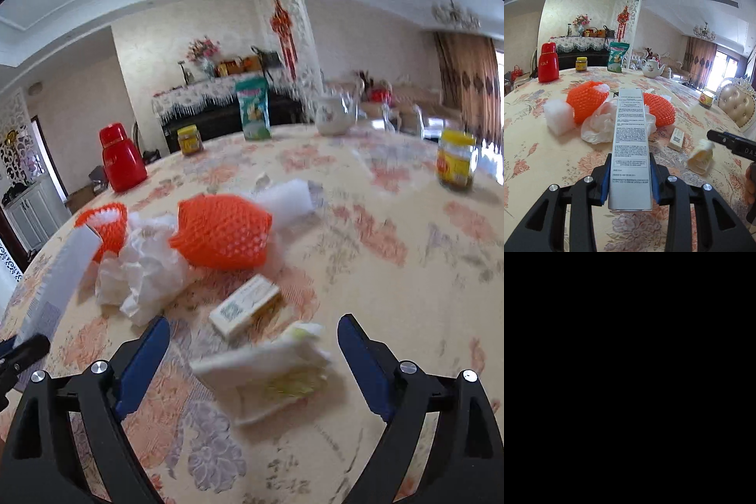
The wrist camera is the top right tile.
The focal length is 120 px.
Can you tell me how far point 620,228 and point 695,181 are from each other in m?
0.163

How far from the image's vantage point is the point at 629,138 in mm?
113

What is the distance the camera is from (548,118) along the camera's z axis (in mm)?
219

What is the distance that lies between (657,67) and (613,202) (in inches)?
36.12

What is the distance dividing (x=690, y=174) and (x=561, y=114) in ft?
0.947

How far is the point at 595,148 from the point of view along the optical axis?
0.226 metres

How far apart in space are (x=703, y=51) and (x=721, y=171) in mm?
5602

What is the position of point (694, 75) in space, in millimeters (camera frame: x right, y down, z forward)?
(2827, -2256, 4415)

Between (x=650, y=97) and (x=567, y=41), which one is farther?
(x=567, y=41)

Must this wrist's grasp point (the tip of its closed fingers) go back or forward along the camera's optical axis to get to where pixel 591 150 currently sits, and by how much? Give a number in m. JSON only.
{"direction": "forward", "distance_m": 0.091}

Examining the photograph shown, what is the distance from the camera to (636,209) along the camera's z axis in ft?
0.239

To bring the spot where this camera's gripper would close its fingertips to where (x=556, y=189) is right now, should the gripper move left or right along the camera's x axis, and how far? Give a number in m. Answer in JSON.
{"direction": "left", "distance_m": 0.049}

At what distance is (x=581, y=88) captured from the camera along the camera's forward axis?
0.706ft

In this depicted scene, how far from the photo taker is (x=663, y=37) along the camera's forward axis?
3.455 meters

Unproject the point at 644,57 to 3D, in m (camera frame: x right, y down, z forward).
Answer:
(0.440, -2.072, 3.203)

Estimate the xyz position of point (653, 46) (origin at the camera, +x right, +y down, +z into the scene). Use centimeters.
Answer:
(81.5, -279.1, 345.6)

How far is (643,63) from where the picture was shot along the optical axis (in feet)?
10.544

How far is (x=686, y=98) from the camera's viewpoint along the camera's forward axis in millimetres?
618

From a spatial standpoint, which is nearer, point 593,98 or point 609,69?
point 593,98

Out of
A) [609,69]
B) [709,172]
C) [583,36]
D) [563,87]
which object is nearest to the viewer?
[709,172]

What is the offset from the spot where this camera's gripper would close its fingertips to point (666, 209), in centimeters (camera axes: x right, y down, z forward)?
(5.4, 9.1, 1.3)

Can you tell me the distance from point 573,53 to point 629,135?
8.433ft

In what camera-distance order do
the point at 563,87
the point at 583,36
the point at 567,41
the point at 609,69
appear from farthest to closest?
the point at 583,36
the point at 567,41
the point at 609,69
the point at 563,87

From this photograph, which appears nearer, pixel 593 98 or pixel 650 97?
pixel 593 98

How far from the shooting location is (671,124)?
32.2cm

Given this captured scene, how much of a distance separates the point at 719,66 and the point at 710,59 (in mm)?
511

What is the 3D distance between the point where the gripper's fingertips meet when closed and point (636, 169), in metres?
0.035
